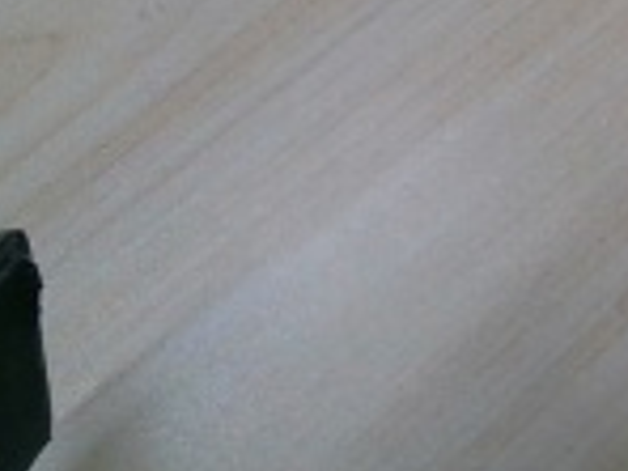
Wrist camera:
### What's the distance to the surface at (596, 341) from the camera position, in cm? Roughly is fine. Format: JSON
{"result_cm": 13}

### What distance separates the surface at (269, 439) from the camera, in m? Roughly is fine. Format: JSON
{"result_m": 0.12}

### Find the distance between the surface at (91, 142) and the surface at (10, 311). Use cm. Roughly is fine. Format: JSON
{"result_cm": 5}

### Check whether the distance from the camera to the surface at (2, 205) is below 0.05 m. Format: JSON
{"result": false}

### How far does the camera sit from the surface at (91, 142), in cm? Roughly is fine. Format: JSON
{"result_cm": 13}

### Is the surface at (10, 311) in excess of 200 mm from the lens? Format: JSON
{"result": false}

